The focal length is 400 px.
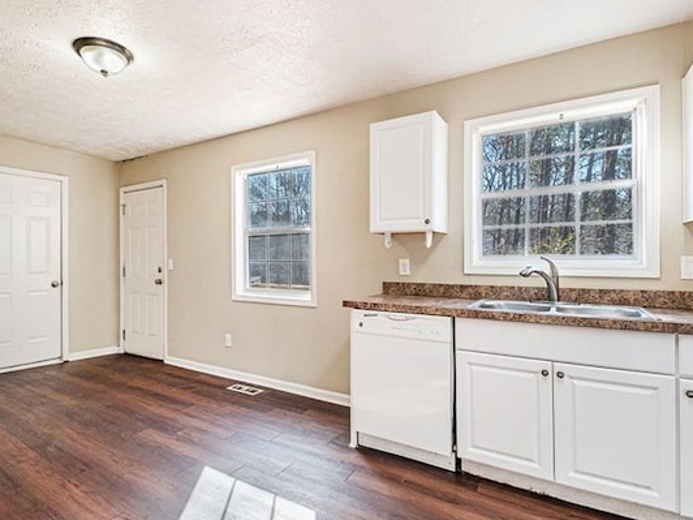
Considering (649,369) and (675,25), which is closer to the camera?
(649,369)

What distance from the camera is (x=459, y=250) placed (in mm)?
2771

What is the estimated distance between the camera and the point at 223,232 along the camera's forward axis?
13.1 ft

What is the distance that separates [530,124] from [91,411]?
12.4ft

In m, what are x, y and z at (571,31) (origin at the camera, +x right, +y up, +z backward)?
(1.24, 1.27, -2.29)

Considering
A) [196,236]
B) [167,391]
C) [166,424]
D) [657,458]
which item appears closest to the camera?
[657,458]

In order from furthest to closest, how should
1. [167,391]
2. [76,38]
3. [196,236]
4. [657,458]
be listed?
[196,236], [167,391], [76,38], [657,458]

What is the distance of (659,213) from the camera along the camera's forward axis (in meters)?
2.25

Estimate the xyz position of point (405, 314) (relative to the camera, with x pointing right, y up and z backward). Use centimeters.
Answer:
(34, -32, -230)

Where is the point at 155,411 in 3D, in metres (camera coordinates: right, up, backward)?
(-1.49, -1.17, -2.99)

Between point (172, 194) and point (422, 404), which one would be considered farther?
point (172, 194)

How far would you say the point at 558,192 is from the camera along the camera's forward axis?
8.46ft

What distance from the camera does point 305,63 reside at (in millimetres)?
2551

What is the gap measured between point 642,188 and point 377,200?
151 cm

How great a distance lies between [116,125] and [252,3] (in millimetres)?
2401

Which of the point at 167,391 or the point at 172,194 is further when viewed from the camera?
the point at 172,194

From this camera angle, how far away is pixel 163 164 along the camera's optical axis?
177 inches

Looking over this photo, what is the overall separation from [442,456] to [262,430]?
120cm

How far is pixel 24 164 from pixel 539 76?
16.0ft

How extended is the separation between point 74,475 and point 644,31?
397cm

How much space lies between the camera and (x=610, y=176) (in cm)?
244

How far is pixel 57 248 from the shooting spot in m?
4.32

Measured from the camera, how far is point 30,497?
1877mm
